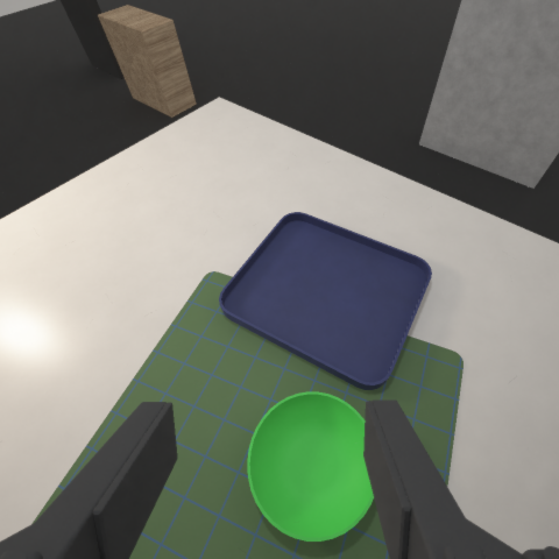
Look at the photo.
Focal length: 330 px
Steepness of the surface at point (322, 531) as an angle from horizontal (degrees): 61
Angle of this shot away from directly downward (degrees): 35
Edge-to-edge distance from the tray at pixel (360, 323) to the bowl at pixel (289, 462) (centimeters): 3.8
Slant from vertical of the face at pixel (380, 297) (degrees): 90
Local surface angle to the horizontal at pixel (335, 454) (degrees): 0
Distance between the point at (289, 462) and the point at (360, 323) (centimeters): 21.1
